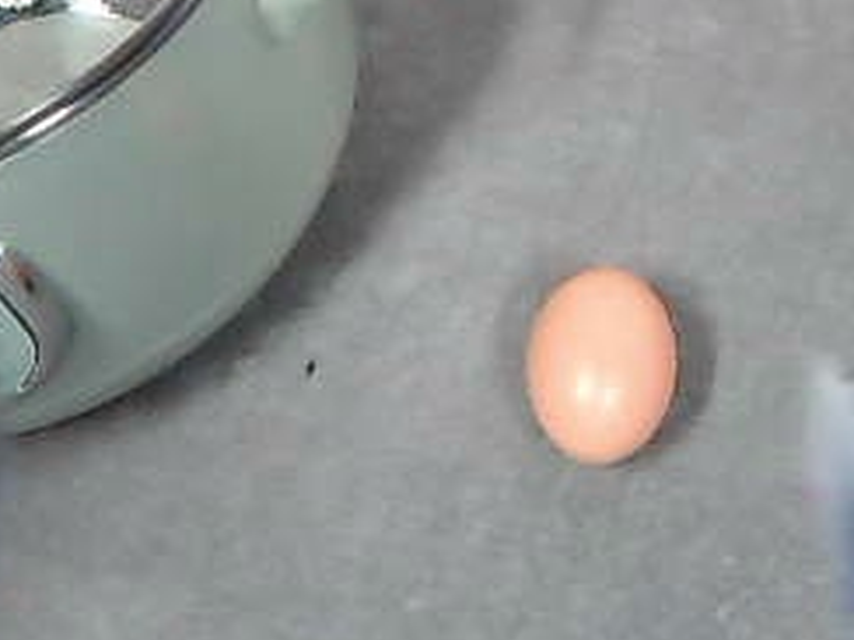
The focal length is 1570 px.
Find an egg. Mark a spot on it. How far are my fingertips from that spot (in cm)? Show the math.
Where the fingertips would meet: pixel (436, 407), depth ≈ 13.4 cm
Egg: pixel (607, 361), depth ≈ 43.8 cm
Ahead = object depth − fingertip depth = 43.8 − 13.4 = 30.4 cm
Right of the fingertips ≈ 4.7 cm
Down from the fingertips ≈ 4.6 cm
Total distance = √(ahead² + right² + down²) = √(30.4² + 4.7² + 4.6²) = 31.1 cm
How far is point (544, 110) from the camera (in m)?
0.542
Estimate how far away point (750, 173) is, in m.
0.512
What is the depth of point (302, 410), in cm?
48.4
